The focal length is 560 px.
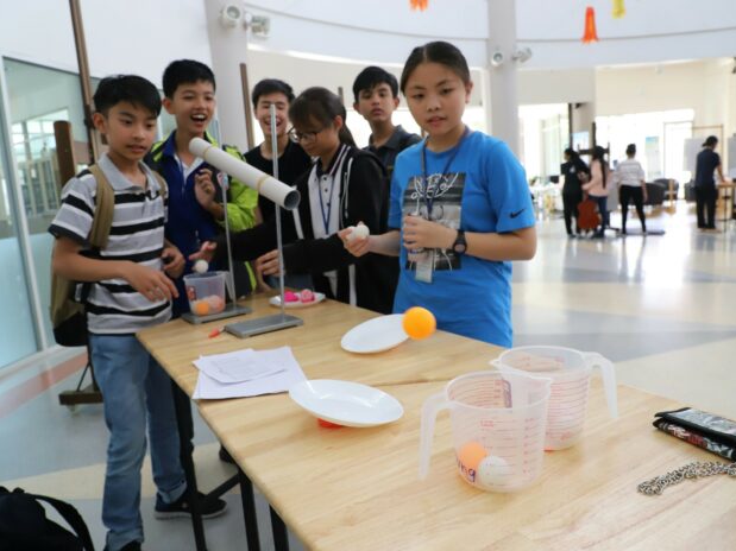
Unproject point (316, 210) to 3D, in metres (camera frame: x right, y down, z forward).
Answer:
(-0.17, -0.22, 1.87)

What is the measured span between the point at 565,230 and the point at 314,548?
992 cm

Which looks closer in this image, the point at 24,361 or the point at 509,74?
the point at 24,361

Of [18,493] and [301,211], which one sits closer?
[18,493]

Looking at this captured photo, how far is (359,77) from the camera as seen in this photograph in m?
2.55

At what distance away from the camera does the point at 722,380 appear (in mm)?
2847

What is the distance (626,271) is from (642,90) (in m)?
10.5

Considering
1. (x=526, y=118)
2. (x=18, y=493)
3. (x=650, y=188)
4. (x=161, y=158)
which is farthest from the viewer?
(x=526, y=118)

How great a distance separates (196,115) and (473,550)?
1.61 metres

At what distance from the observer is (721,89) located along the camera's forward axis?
1354 cm

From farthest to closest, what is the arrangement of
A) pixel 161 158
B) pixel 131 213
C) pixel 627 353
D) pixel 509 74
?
pixel 509 74 → pixel 627 353 → pixel 161 158 → pixel 131 213

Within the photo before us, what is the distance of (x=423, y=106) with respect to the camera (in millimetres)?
1377

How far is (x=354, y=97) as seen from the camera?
103 inches

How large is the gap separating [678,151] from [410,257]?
15.7 meters

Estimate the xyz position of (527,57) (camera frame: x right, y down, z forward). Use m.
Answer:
(2.34, -3.20, 8.27)

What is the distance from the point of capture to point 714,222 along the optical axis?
8.76m

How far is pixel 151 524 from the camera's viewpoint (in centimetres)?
191

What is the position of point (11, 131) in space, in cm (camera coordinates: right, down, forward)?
(-241, -98, 373)

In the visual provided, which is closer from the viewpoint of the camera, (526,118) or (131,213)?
(131,213)

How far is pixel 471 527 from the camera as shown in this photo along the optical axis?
64 cm

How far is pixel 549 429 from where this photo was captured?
782 millimetres

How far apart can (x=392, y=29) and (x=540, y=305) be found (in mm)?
5056

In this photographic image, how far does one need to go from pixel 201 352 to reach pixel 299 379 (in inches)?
14.4
